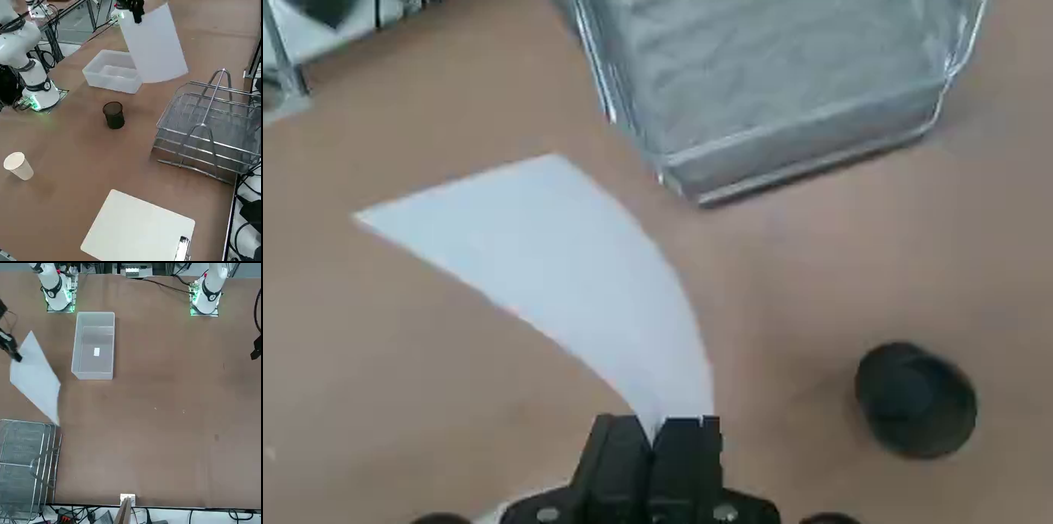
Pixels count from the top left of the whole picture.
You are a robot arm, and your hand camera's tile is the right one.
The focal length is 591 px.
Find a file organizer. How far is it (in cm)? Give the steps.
Location: (766, 30)
Edge pixels: (584, 50), (972, 50)
Apparent size = 972 - 584 = 388 px
Actual size ~ 27.4 cm
Depth = focal length * actual size / apparent size = 591 * 27.4 / 388 = 41.7 cm
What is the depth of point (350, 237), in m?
0.668
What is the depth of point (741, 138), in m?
0.437
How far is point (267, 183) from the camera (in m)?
0.682
